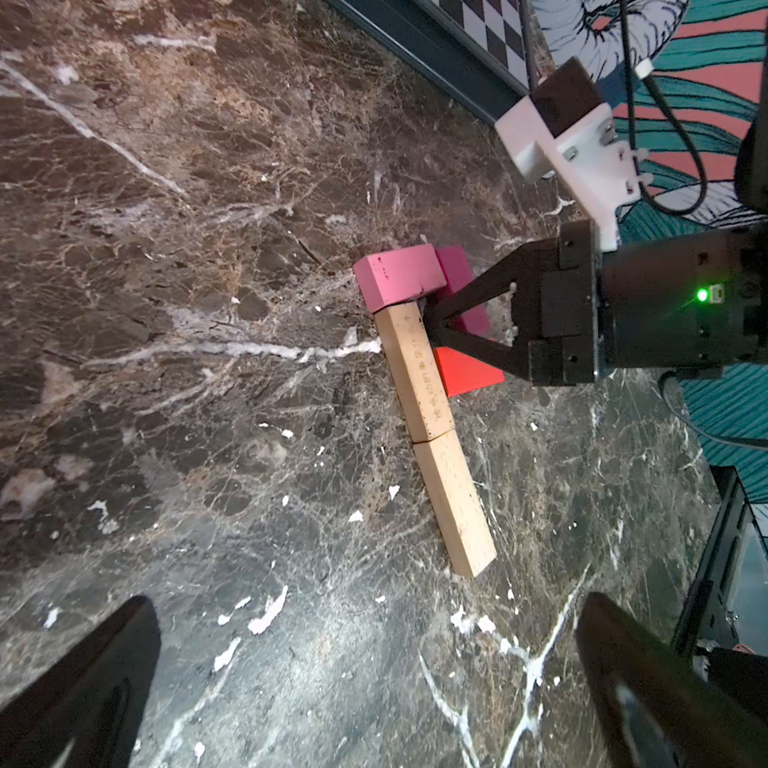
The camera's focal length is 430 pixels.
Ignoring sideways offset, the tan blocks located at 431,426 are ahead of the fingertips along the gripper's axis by 14.5cm.
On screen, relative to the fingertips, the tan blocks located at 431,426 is higher.
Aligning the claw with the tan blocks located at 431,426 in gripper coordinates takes 3.9cm right and 4.9cm down.
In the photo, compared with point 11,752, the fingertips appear higher.
